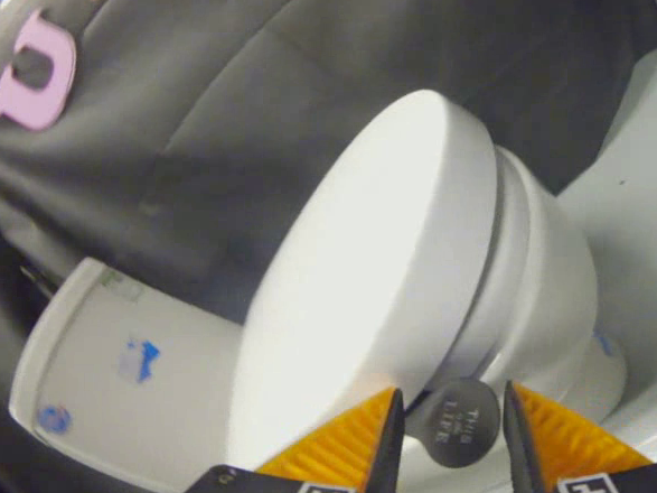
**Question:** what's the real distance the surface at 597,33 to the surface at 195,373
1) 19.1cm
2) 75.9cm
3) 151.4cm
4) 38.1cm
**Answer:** 2

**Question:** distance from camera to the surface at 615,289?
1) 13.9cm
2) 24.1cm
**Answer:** 2

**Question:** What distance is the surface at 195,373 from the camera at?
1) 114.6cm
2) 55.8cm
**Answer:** 2

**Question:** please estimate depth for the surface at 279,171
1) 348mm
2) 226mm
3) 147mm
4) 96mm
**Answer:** 1

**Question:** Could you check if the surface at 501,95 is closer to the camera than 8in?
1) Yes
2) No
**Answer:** 2

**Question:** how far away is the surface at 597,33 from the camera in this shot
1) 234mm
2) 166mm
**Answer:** 1

